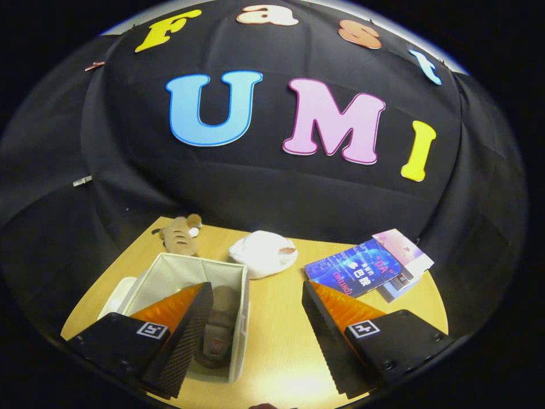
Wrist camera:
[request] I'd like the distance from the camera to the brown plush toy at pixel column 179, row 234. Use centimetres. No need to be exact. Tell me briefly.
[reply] Maybe 55 cm.
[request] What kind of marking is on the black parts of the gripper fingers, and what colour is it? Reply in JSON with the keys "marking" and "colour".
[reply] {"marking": "square printed tag", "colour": "black and white"}
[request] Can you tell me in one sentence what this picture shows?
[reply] A two-fingered gripper reaches over a light wooden table holding an open pale box, soft toys and some printed booklets, in front of a black cloth with colourful letters spelling "Fast UMI".
